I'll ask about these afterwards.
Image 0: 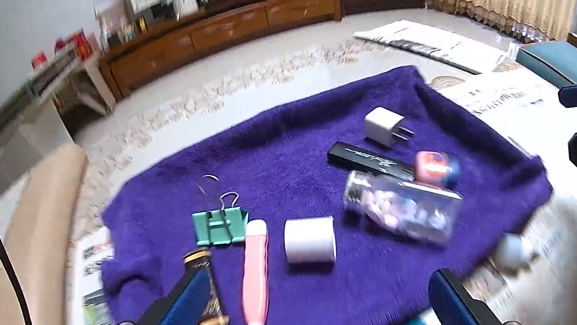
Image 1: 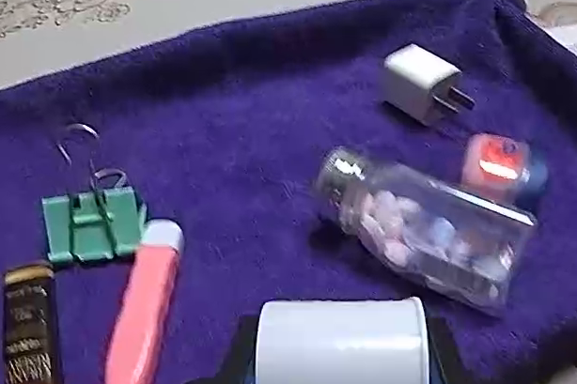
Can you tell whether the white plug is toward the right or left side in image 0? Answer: right
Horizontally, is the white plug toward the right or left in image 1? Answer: right
